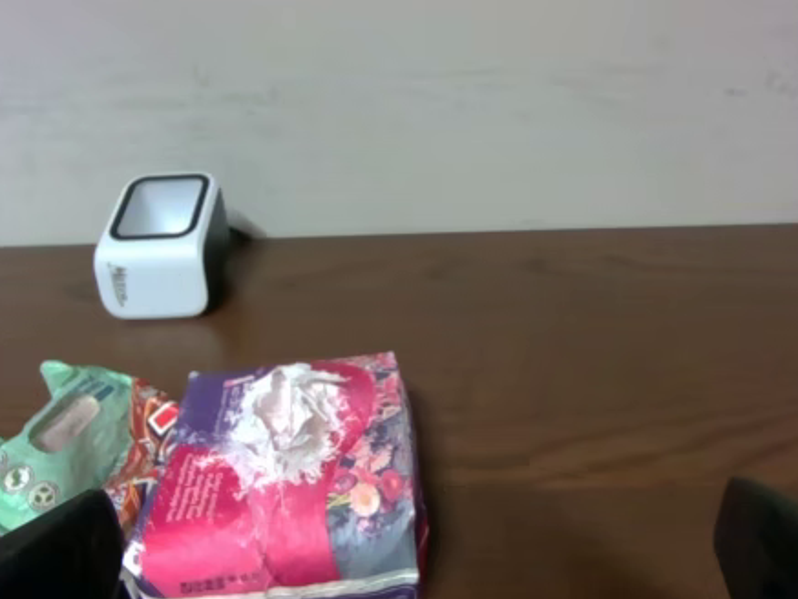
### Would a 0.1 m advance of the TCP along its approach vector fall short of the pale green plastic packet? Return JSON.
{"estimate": true}

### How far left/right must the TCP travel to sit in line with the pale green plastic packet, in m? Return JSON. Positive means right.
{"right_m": -0.174}

